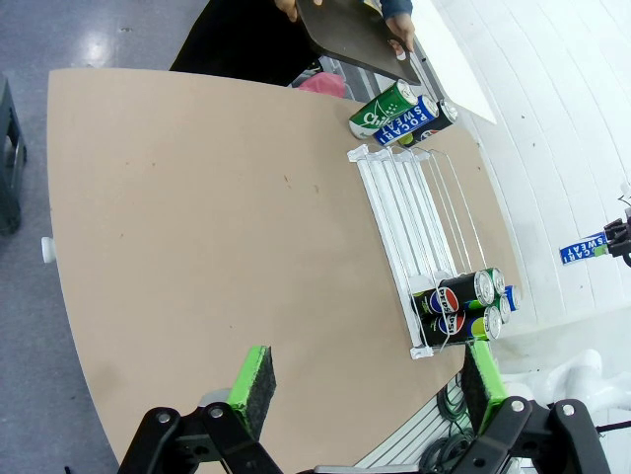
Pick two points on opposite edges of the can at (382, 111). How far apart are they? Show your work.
Actual size ~ 4.8 cm
Edges: (373, 98), (389, 121)
Size in the image = sqrt((389 - 373)**2 + (121 - 98)**2) = 28 px
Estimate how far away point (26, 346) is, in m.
0.822
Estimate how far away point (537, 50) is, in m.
1.504
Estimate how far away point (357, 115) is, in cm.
62.1
